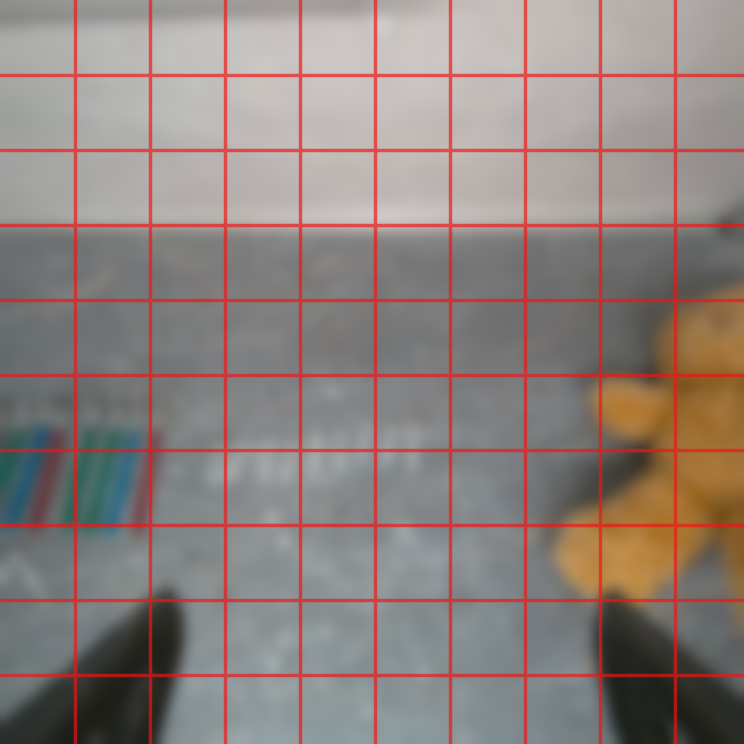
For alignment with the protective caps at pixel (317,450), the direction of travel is left.
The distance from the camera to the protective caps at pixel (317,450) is 409 mm.
